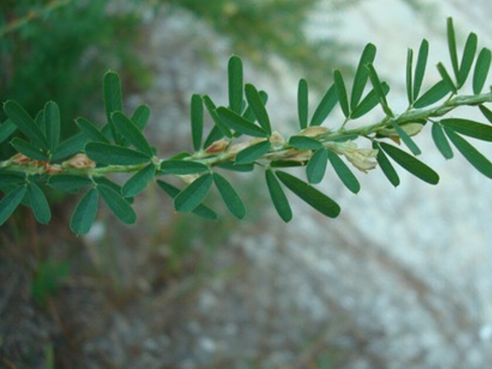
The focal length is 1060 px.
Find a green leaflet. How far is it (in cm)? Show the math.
Pixel: (113, 101)
Opposite edges: (110, 71), (117, 143)
Apparent span = sqrt((117 - 110)^2 + (143 - 71)^2) = 72 px
Physical span: about 1.9 cm
Depth = focal length * physical span / apparent span = 1060 * 1.9 / 72 = 28.0 cm
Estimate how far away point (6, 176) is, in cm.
28.0
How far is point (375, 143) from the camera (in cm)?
27.3
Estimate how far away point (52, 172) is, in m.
0.28
